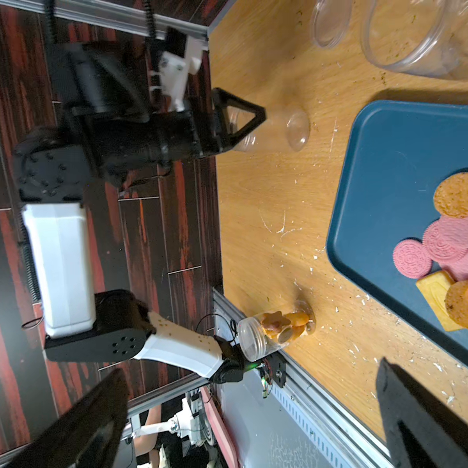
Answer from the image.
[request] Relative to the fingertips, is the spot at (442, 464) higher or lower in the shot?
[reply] lower
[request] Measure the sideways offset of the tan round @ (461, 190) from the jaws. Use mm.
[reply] 200 millimetres to the right
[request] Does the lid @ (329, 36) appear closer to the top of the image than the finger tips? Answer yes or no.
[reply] yes
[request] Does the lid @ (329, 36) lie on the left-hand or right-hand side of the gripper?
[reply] right
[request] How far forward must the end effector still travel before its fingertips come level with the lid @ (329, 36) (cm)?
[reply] 38.1 centimetres
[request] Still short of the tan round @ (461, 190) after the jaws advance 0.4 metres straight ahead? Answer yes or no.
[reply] no
